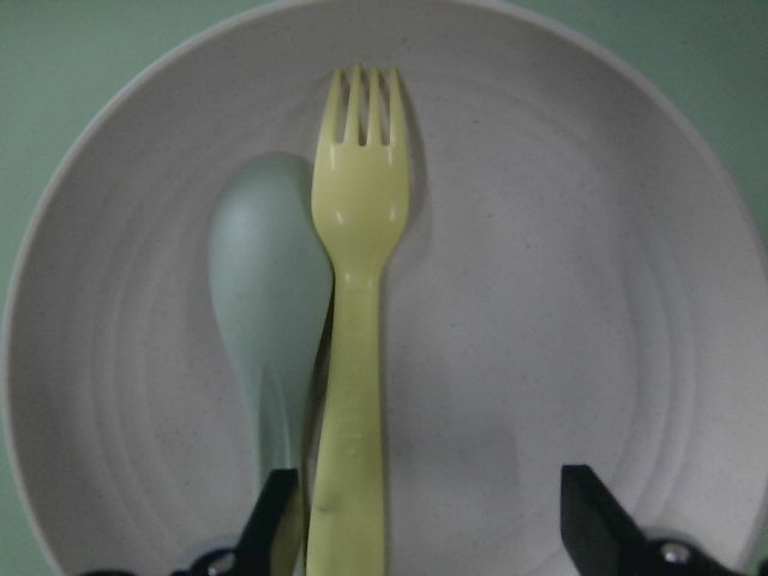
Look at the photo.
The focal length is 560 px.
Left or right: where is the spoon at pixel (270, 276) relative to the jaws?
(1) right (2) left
(2) left
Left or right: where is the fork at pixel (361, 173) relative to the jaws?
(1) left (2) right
(1) left
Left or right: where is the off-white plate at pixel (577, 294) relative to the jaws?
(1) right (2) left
(1) right
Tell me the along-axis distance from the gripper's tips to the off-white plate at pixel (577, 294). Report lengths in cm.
0.8 cm
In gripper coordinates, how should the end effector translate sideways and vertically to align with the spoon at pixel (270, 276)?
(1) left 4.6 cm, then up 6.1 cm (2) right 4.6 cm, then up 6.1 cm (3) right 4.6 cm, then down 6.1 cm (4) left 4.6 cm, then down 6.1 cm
(1) left 4.6 cm, then up 6.1 cm
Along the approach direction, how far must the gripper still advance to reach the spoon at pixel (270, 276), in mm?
7 mm
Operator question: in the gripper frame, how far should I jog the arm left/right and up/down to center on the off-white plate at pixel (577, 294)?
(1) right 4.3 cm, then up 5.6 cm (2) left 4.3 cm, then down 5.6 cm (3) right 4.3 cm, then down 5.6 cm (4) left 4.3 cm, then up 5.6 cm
(1) right 4.3 cm, then up 5.6 cm
